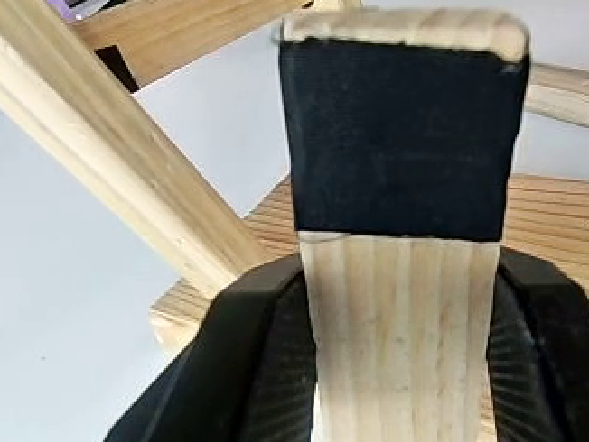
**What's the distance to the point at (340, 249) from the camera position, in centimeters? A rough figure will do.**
8 centimeters

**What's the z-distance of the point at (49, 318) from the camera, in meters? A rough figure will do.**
0.32 meters

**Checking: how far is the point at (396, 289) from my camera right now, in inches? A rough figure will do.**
3 inches

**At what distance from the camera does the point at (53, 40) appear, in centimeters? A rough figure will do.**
16 centimeters

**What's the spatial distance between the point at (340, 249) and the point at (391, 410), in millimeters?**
33 millimeters

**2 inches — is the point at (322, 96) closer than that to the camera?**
no

